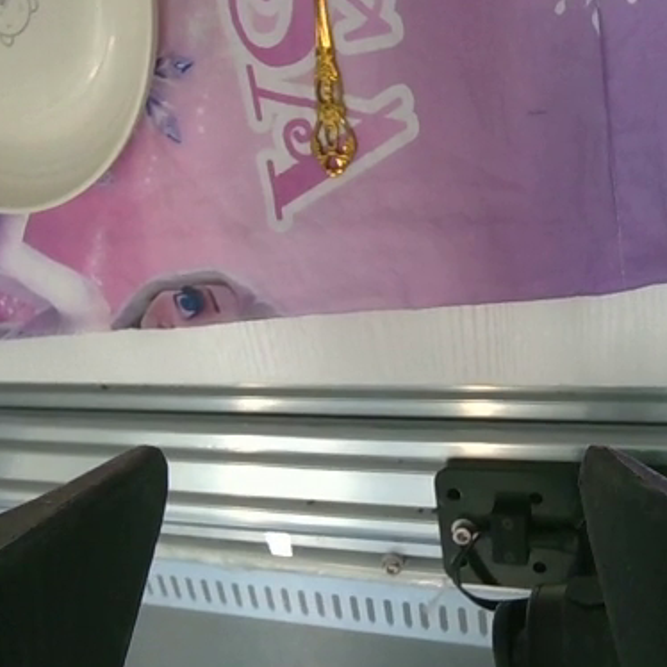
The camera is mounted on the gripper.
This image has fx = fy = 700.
Question: How far must the arm move sideways so the gripper is aligned with the purple ELSA placemat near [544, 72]? Roughly is fine. Answer in a sentence.
Answer: The side-to-side move that centers the gripper on the purple ELSA placemat is 6 centimeters right.

Question: How far ahead of the fingertips is the purple ELSA placemat, measured along the gripper's pointing direction? Roughly is fine. Answer in a sentence.
Answer: The remaining forward travel before the fingers are even with the purple ELSA placemat is 18 centimeters.

